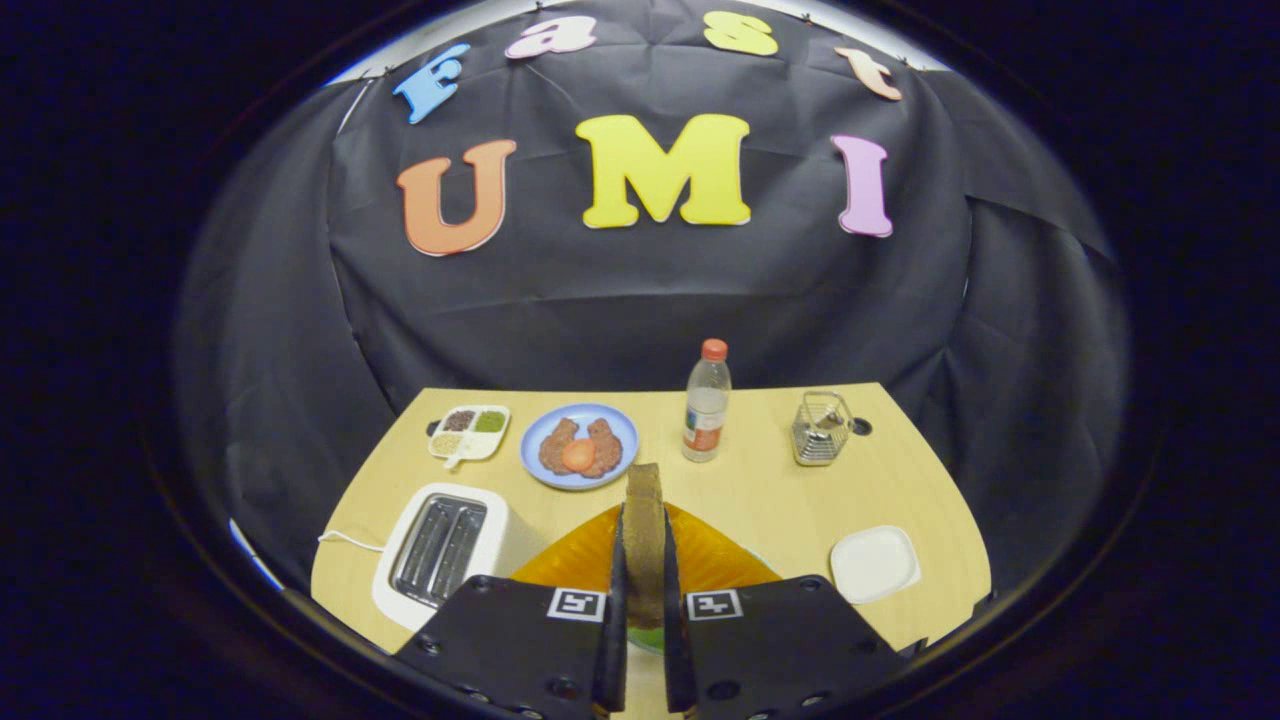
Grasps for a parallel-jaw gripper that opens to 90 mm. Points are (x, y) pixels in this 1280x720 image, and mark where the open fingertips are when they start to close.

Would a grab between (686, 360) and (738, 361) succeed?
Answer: Yes

